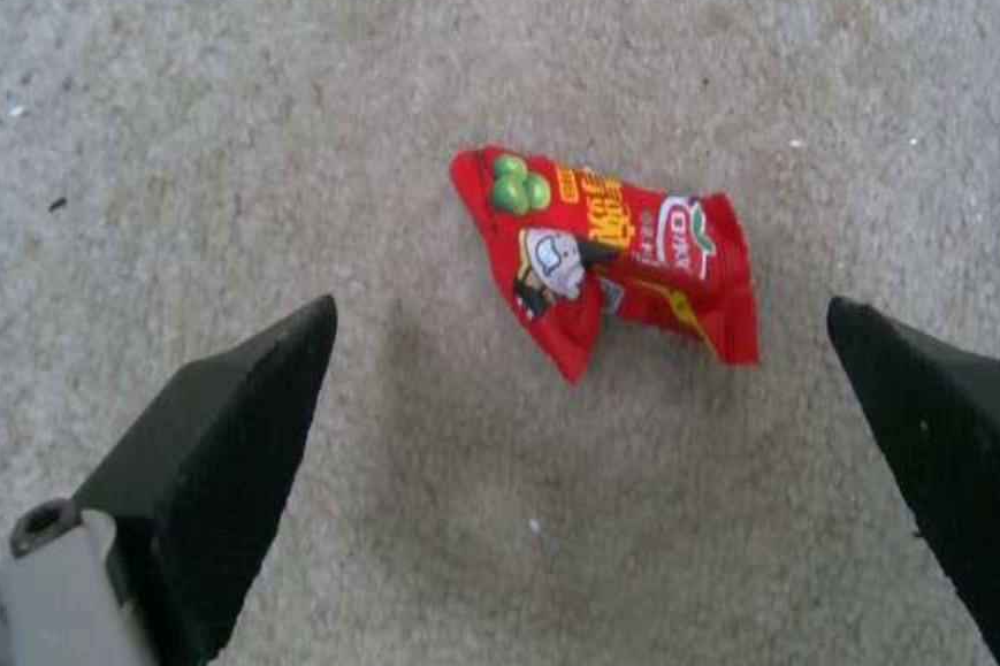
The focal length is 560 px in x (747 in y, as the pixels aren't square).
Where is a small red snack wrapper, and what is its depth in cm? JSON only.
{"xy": [584, 245], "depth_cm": 13.4}
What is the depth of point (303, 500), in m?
0.142
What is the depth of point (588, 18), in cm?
15.8
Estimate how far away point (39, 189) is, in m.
0.146
